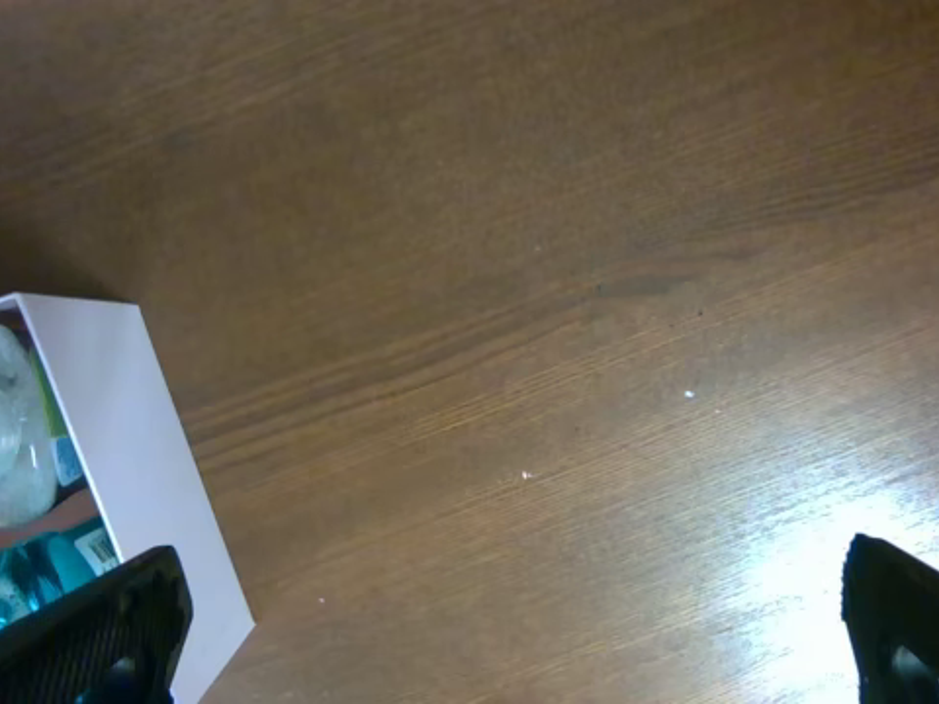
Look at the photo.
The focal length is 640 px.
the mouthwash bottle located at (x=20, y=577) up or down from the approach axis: down
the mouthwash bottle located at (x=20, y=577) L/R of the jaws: left
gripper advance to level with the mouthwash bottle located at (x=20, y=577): 10 cm
